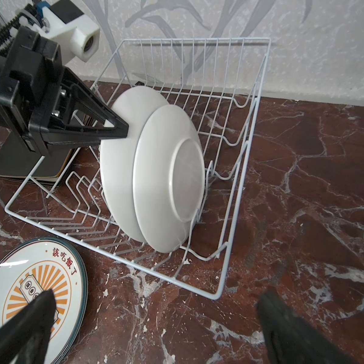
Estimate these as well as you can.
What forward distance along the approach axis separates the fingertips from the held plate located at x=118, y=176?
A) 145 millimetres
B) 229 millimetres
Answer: A
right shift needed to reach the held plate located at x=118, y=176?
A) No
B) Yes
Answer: A
